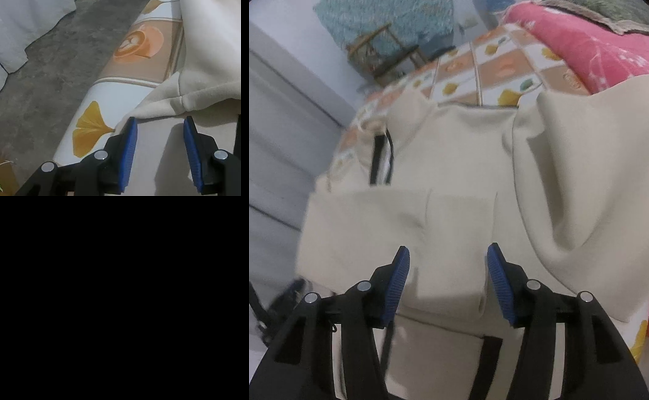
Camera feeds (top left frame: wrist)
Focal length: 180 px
The bed located at (141, 44) lies at roughly 18.4 cm from the camera.
distance from the bed located at (141, 44) to pixel (33, 76) is roughly 100.1 cm
Looking through the camera, pixel (33, 76) is about 100.9 cm away.
Pixel (29, 133) has a depth from the camera of 79.5 cm.
The additional distance from the camera to pixel (70, 141), beyond pixel (217, 137), is 3.6 cm.
The depth at pixel (206, 93) is 11.8 cm.
Looking at pixel (198, 121) and pixel (68, 137), the one further back is pixel (68, 137).
The actual distance between pixel (68, 137) and pixel (198, 121) is close to 10.8 cm.
